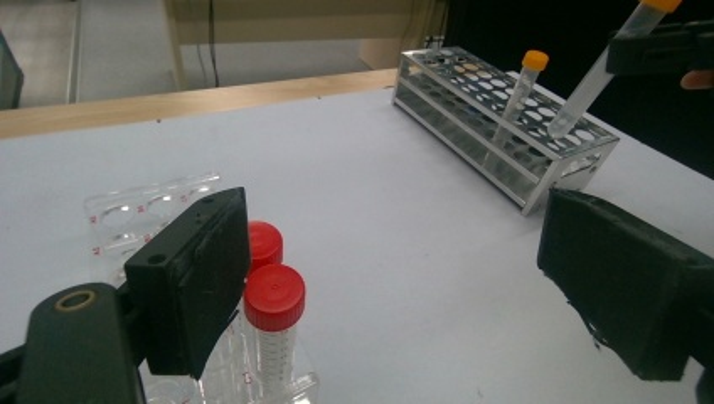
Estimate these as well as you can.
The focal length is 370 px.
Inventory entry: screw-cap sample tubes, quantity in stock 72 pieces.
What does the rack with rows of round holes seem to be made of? Silvery metal
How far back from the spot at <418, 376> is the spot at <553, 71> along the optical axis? About 901 mm.
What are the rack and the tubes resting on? A pale tabletop
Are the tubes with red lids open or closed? Closed
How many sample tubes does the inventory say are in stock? The inventory lists 72 pieces in stock.
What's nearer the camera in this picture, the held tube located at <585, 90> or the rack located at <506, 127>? The held tube.
